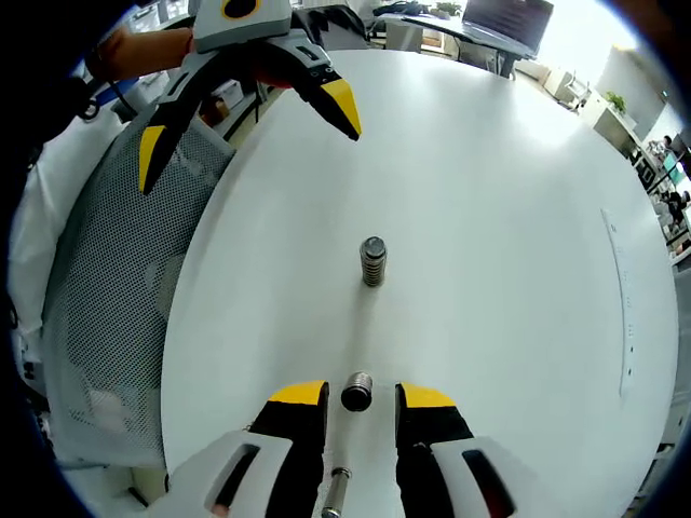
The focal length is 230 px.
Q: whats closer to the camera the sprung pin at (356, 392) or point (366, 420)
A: The sprung pin at (356, 392).
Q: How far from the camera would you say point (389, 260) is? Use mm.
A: 184 millimeters.
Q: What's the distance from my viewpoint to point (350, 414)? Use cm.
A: 14.8 centimeters.
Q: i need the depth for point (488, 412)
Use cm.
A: 14.0 centimeters.
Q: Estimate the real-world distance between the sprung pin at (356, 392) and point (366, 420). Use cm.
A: 6.9 centimeters.
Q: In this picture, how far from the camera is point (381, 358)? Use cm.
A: 16.0 centimeters.
